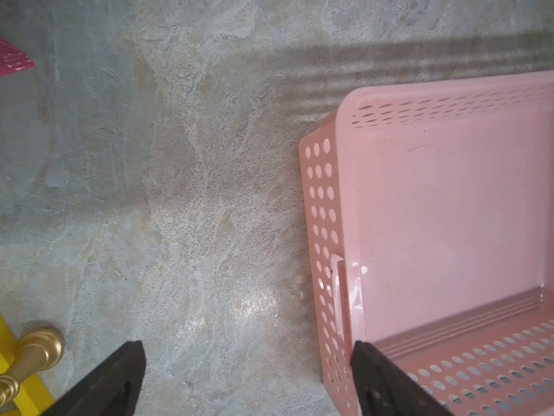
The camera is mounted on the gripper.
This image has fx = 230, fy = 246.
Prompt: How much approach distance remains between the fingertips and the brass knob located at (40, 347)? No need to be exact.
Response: Close to 5 centimetres.

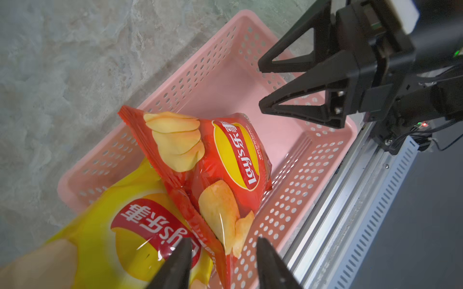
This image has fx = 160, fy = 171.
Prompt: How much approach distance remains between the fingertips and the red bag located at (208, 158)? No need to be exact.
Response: Close to 7 centimetres.

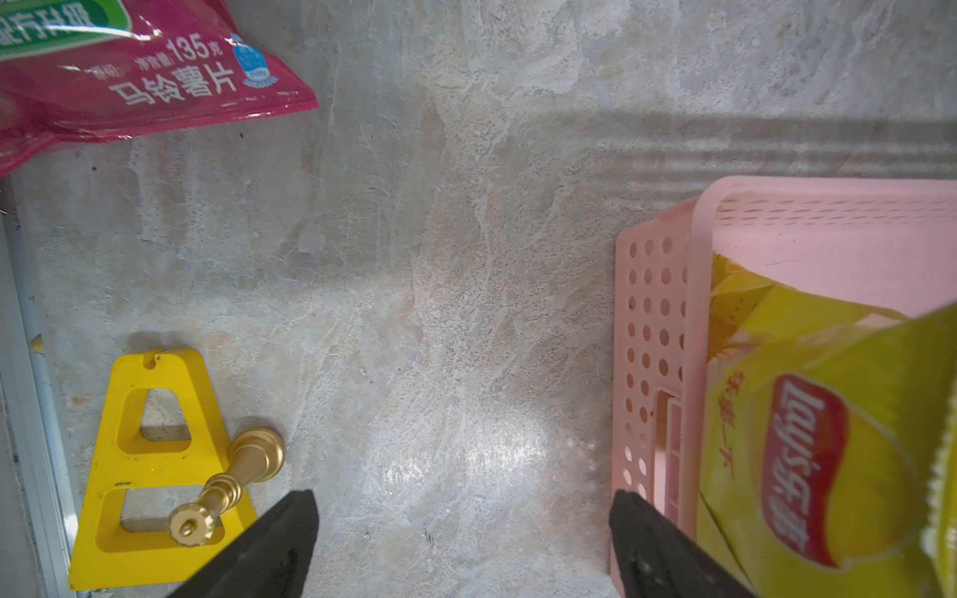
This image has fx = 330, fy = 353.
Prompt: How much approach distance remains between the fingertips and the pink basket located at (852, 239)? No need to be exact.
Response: Close to 18 centimetres.

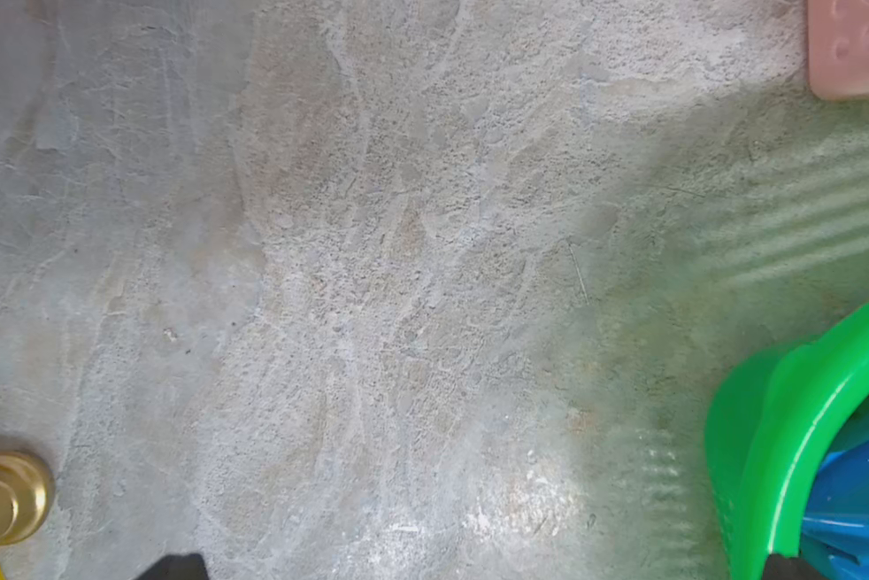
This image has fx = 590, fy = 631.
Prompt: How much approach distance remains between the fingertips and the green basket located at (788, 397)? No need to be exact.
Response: Close to 5 centimetres.

